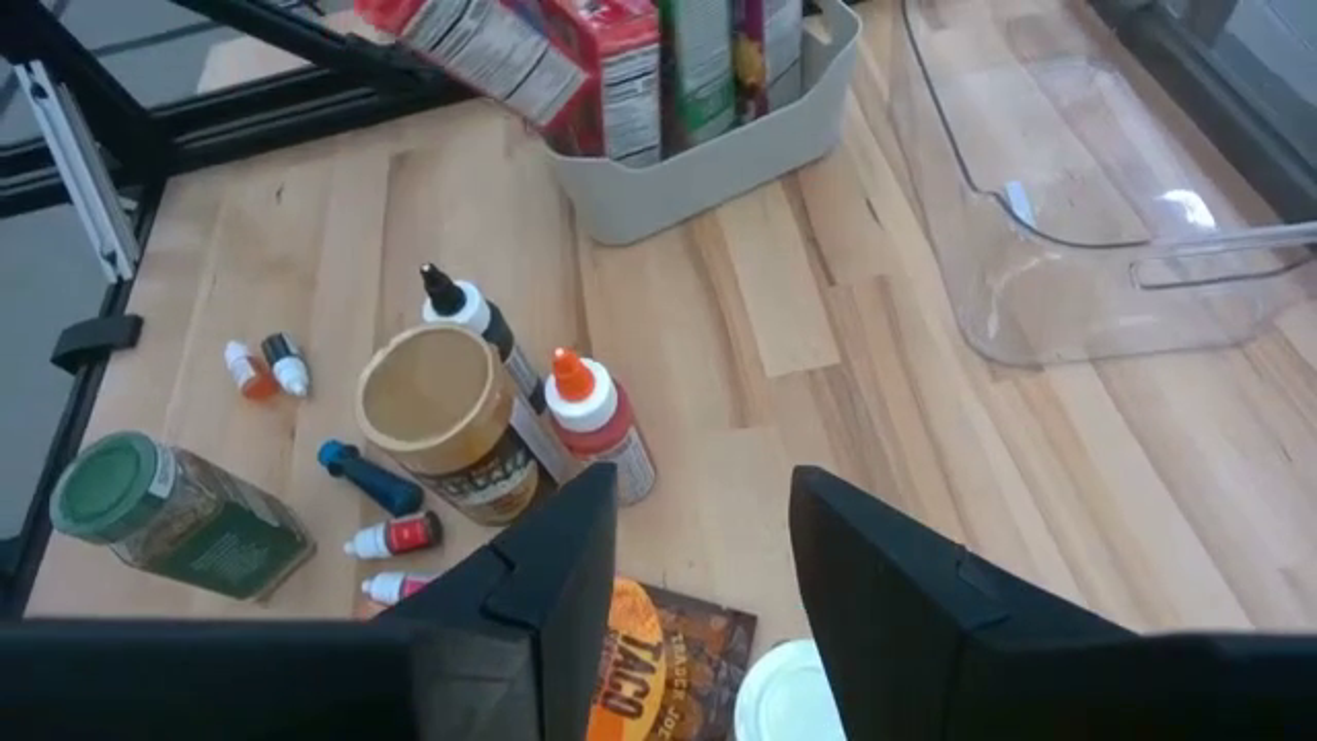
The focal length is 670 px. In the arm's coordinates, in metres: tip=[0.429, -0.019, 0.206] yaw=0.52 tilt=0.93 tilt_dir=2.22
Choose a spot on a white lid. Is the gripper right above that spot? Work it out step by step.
White lid: pixel (785, 696)
Where the gripper would land: (764, 677)
Error right in the picture ≈ 0.008 m
Error up in the picture ≈ -0.020 m
Picture right, in the arm's axes = (cos(yaw), sin(yaw)) = (cos(0.52), sin(0.52)) = (0.868, 0.497)
Picture up, in the arm's axes = (-sin(yaw), cos(yaw)) = (-0.497, 0.868)
Move = error right × picture right + error up × picture up = 0.008 × (0.868, 0.497) + (-0.020) × (-0.497, 0.868) = (0.017, -0.013) m
New position = tip + move = (0.429, -0.019) + (0.017, -0.013) = (0.446, -0.032) m
Length of the move = √(0.017² + (-0.013)²) = 0.021 m
Lined up (within 0.02 m)? 0.021 ≥ 0.02, so no
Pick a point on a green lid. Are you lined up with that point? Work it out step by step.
Green lid: pixel (105, 486)
Where the gripper would land: (764, 677)
Error right in the picture ≈ -0.253 m
Error up in the picture ≈ 0.061 m
Picture right, in the arm's axes = (cos(yaw), sin(yaw)) = (cos(0.52), sin(0.52)) = (0.868, 0.497)
Picture up, in the arm's axes = (-sin(yaw), cos(yaw)) = (-0.497, 0.868)
Move = error right × picture right + error up × picture up = -0.253 × (0.868, 0.497) + 0.061 × (-0.497, 0.868) = (-0.250, -0.073) m
New position = tip + move = (0.429, -0.019) + (-0.250, -0.073) = (0.179, -0.092) m
Length of the move = √((-0.250)² + (-0.073)²) = 0.260 m
Lined up (within 0.02 m)? 0.260 ≥ 0.02, so no
